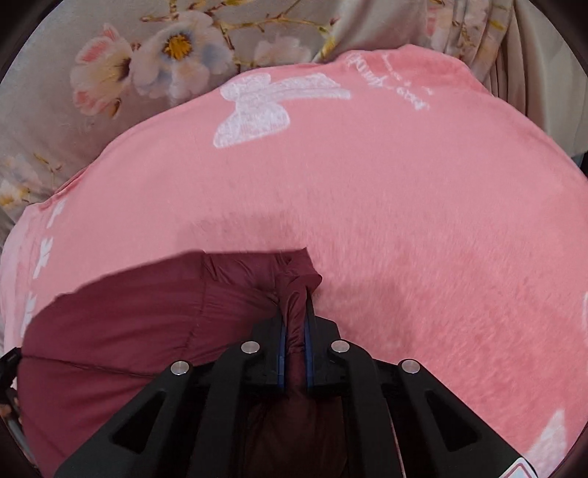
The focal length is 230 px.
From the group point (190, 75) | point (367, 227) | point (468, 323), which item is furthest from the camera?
point (190, 75)

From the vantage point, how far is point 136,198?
24.6 cm

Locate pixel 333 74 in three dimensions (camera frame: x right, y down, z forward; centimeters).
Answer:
(7.7, -34.7, 36.0)

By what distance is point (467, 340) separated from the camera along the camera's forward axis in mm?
91

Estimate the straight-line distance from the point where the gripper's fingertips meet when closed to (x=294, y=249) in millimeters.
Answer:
41

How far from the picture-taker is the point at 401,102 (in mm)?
249

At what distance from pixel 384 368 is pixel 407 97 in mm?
351

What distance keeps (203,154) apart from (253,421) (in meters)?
0.283

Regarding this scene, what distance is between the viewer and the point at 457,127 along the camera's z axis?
0.668ft

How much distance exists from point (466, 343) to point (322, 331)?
0.084m

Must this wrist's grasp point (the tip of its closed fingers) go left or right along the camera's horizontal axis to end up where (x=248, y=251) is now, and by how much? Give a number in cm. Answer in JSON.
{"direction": "left", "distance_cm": 3.3}

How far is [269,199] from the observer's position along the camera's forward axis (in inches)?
7.25

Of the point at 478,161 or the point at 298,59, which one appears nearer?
the point at 478,161

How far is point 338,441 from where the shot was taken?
7.6 cm

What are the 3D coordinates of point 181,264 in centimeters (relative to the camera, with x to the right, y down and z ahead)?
(-8.9, 1.4, 16.2)

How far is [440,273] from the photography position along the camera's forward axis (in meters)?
0.118

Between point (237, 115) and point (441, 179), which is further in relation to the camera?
point (237, 115)

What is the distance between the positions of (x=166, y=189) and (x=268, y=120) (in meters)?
0.157

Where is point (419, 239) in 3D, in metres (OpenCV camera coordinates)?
(0.082, -0.005, 0.134)

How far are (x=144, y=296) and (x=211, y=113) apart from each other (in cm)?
33.0

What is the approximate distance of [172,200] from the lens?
22.1cm

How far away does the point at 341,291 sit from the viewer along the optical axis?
0.417 ft

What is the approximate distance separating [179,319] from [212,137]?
0.820 ft

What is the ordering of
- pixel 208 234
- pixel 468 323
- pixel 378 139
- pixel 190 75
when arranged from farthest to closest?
pixel 190 75 > pixel 378 139 > pixel 208 234 > pixel 468 323

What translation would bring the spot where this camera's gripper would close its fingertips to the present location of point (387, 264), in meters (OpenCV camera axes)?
(0.054, -0.026, 0.001)

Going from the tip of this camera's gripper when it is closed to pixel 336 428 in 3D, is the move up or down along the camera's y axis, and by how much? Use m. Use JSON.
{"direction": "down", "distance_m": 0.048}
